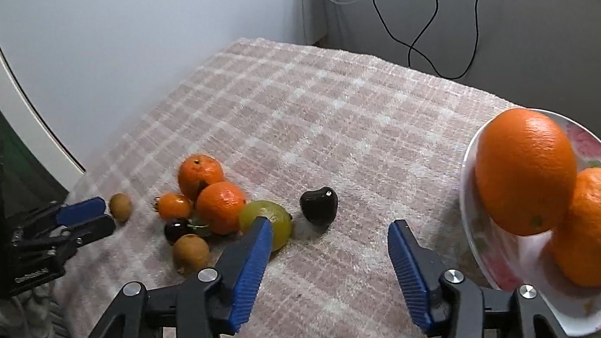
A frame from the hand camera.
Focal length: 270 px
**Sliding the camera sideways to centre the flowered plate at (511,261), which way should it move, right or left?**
right

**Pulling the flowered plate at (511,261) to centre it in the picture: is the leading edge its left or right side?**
left

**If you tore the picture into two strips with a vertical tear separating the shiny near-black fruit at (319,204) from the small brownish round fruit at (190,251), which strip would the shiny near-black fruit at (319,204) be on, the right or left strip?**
right

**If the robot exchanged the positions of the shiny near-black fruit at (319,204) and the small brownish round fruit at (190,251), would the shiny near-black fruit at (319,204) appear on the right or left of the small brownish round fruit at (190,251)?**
left

